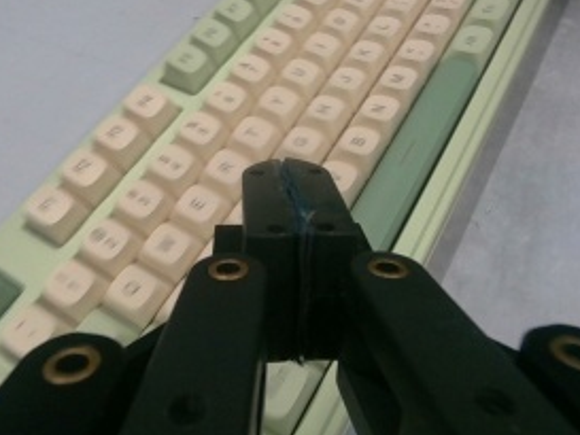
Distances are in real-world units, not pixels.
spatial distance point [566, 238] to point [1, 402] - 19.1cm.
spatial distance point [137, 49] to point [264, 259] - 22.7cm.
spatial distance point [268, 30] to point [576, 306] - 16.4cm.
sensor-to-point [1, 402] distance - 5.3cm.
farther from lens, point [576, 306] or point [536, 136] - Point [536, 136].
